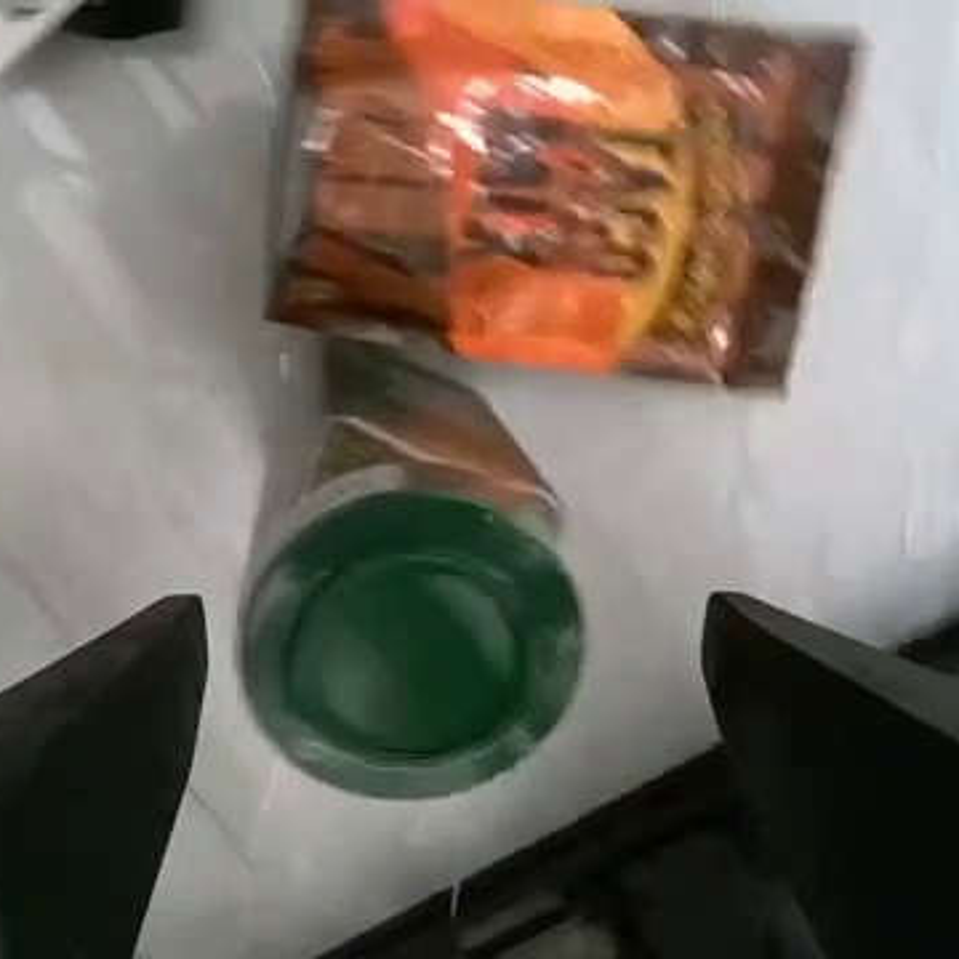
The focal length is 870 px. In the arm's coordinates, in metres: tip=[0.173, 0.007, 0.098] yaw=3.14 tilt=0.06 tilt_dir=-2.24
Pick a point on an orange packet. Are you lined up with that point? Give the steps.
Orange packet: at (563, 185)
Spot straight below the gripper: (462, 619)
Gap right in the picture: about 0.032 m
Gap up in the picture: about 0.055 m
Picture right, in the arm's axes = (cos(yaw), sin(yaw)) = (cos(3.14), sin(3.14)) = (-1.000, 0.002)
Picture up, in the arm's axes = (-sin(yaw), cos(yaw)) = (-0.002, -1.000)
Move = gap right * picture right + gap up * picture up = 0.032 * (-1.000, 0.002) + 0.055 * (-0.002, -1.000) = (-0.032, -0.055) m
Target = tip + move = (0.173, 0.007) + (-0.032, -0.055) = (0.141, -0.048) m
Distance to move = sqrt((-0.032)^2 + (-0.055)^2) = 0.064 m
Lined up (within 0.02 m)? 0.064 >= 0.02, so no
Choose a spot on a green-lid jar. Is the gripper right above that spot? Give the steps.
Green-lid jar: at (414, 635)
Spot straight below the gripper: (462, 619)
Gap right in the picture: about -0.006 m
Gap up in the picture: about -0.002 m
Picture right, in the arm's axes = (cos(yaw), sin(yaw)) = (cos(3.14), sin(3.14)) = (-1.000, 0.002)
Picture up, in the arm's axes = (-sin(yaw), cos(yaw)) = (-0.002, -1.000)
Move = gap right * picture right + gap up * picture up = -0.006 * (-1.000, 0.002) + (-0.002) * (-0.002, -1.000) = (0.006, 0.002) m
Target = tip + move = (0.173, 0.007) + (0.006, 0.002) = (0.179, 0.009) m
Distance to move = sqrt(0.006^2 + 0.002^2) = 0.006 m
Lined up (within 0.02 m)? 0.006 < 0.02, so yes
